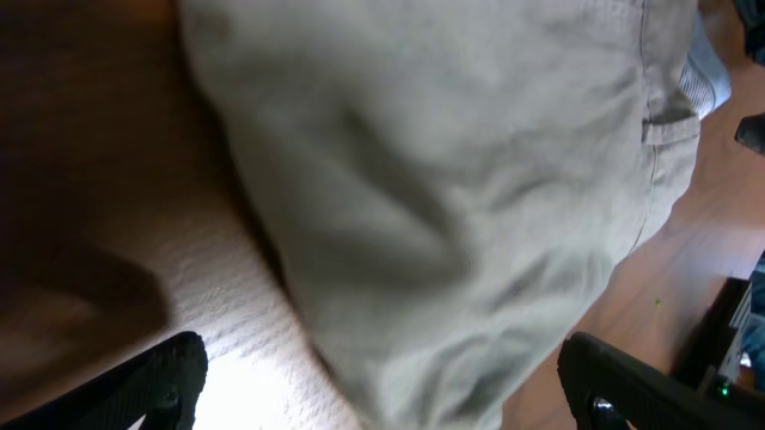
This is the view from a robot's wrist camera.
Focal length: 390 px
- vertical offset of the cloth seen at 463,131 from the tool axis in the end effector's frame?
- Up by 0.042m.
- What advance is still needed to bring the fingertips level with the cloth seen at 463,131?
- Approximately 0.050m.
- Compute the lateral displacement of the cloth seen at 463,131 from the center of the fingertips.
- Right by 0.025m.
